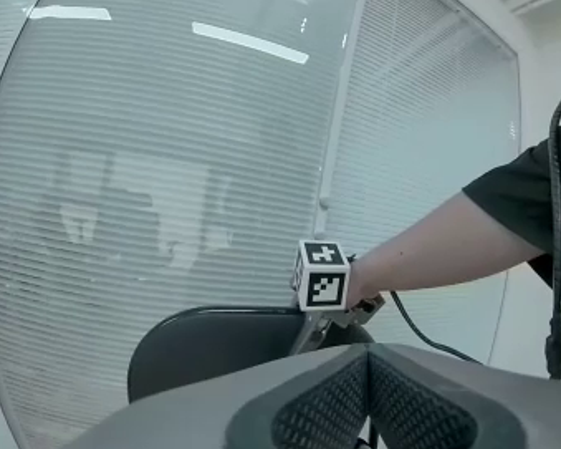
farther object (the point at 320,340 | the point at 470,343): point at 470,343
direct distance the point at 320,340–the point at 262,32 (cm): 90
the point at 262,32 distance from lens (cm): 73
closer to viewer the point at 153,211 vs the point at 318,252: point at 318,252
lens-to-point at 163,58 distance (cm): 69
